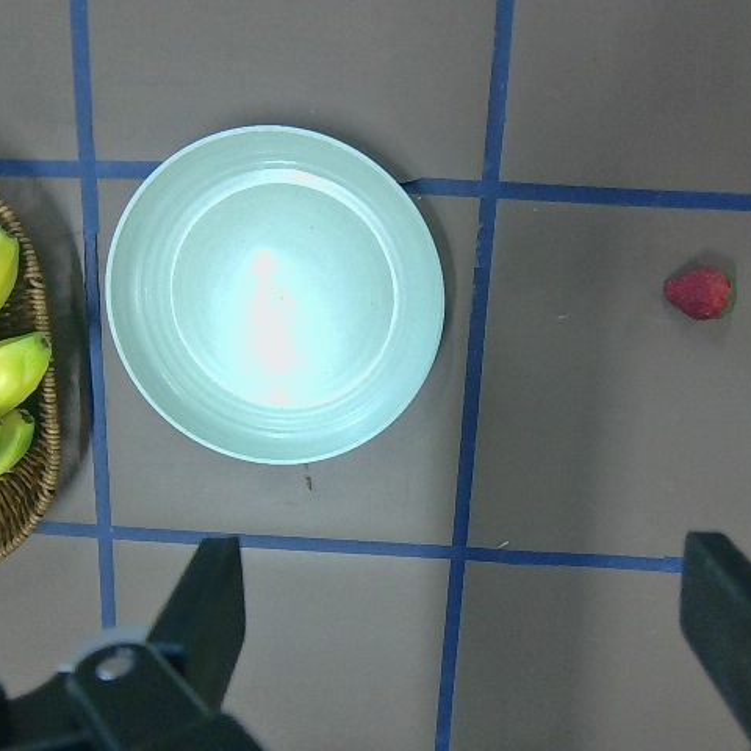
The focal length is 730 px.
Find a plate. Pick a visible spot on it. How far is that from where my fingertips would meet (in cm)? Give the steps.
Where the fingertips would meet: at (461, 550), depth ≈ 15.9 cm
Plate: at (276, 285), depth ≈ 44.1 cm
Ahead = object depth - fingertip depth = 44.1 - 15.9 = 28.2 cm
Right of the fingertips ≈ -9.1 cm
Down from the fingertips ≈ -9.1 cm
Distance = √(ahead² + right² + down²) = √(28.2² + (-9.1)² + (-9.1)²) = 31.0 cm
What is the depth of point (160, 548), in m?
0.494
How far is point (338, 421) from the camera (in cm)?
45.3
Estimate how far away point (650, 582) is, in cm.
49.4
